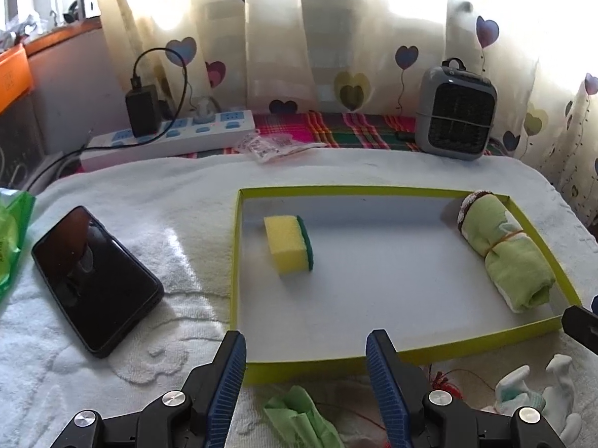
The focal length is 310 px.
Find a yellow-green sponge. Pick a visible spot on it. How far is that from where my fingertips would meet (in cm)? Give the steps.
Where the fingertips would meet: pixel (303, 338), depth ≈ 13.1 cm
Yellow-green sponge: pixel (289, 245), depth ≈ 21.1 cm
Forward = object depth - fingertip depth = 21.1 - 13.1 = 8.0 cm
Right of the fingertips ≈ -0.9 cm
Down from the fingertips ≈ -4.3 cm
Distance = √(forward² + right² + down²) = √(8.0² + (-0.9)² + (-4.3)²) = 9.1 cm
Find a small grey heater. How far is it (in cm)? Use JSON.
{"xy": [458, 102], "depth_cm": 34.7}
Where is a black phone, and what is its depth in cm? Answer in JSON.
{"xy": [103, 291], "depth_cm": 19.9}
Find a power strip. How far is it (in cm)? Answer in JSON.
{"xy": [230, 127], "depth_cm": 37.9}
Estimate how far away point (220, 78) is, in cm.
41.7
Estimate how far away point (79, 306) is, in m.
0.190
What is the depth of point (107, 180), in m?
0.304
